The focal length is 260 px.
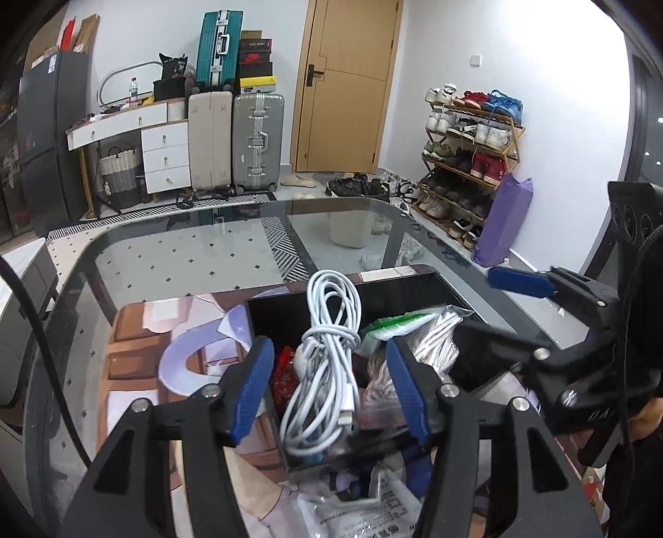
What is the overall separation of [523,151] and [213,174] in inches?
80.67

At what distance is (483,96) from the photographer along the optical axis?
104.8 centimetres

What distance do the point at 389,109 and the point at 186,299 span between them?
266.2 centimetres

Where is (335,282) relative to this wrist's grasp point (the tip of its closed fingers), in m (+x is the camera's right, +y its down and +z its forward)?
(0.004, -0.029, 0.052)

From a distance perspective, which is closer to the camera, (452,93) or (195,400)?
(195,400)

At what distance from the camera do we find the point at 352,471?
0.143m

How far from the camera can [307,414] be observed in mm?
102

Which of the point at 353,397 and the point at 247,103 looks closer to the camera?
the point at 353,397

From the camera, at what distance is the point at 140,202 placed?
56.71 inches

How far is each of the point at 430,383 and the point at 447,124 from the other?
173.8 centimetres

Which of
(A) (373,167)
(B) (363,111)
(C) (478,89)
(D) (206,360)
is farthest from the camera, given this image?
(A) (373,167)

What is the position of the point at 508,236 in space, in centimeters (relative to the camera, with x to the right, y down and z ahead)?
(105.0, -22.7, 123.0)

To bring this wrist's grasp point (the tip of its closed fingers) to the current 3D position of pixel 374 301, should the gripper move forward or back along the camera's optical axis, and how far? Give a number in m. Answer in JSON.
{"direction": "forward", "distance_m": 0.089}

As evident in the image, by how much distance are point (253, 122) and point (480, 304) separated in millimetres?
1672

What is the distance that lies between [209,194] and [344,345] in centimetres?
182.2

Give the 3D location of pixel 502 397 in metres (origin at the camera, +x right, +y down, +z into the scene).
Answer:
(0.178, 0.127, 0.198)

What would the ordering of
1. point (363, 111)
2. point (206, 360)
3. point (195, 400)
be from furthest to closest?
1. point (363, 111)
2. point (206, 360)
3. point (195, 400)

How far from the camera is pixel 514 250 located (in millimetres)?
1322

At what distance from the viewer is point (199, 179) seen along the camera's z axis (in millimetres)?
1525

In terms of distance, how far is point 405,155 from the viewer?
2160 millimetres

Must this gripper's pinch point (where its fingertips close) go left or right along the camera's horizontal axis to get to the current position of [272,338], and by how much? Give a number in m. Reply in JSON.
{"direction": "left", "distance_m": 0.047}

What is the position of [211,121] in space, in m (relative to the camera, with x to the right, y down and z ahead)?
(-0.776, -1.000, 1.307)

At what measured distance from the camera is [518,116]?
3.106ft

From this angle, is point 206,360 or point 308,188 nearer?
point 206,360

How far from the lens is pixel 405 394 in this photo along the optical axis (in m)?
0.085

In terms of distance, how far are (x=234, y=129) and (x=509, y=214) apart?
1.759 meters

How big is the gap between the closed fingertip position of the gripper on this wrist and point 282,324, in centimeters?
7.6
